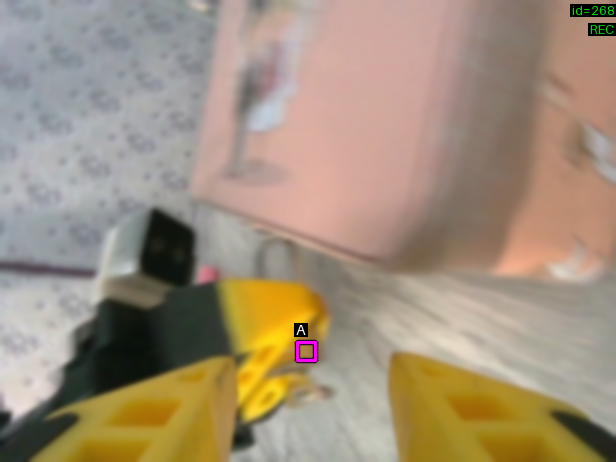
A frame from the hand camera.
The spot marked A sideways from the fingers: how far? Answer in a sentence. Measured sideways from the fingers, the position of the spot marked A is 0.002 m left.
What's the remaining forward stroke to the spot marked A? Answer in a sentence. The fingertips would come level with the spot marked A after a forward move of 0.059 m.
